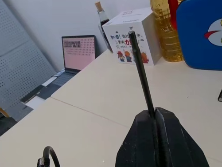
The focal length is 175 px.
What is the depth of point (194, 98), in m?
0.399
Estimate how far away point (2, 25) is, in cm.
118.2
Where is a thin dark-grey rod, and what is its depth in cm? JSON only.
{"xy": [141, 74], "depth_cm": 8.9}
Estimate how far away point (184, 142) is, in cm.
6.7
